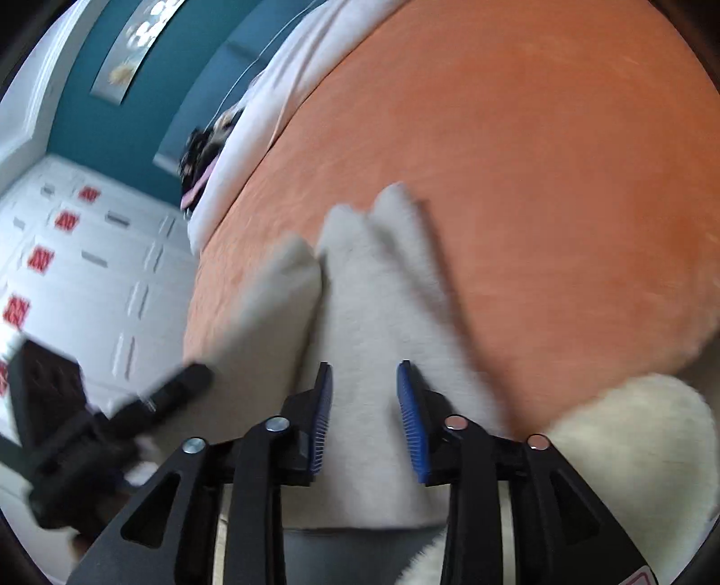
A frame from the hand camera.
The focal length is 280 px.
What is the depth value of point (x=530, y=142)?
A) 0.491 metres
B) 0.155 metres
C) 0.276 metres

B)

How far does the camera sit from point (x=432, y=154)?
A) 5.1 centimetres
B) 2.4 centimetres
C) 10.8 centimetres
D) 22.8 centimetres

D)

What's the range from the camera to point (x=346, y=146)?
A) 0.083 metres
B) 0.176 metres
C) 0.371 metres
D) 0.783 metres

C)

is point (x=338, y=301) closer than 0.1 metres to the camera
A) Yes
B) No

B)

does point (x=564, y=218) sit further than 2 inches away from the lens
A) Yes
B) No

A)

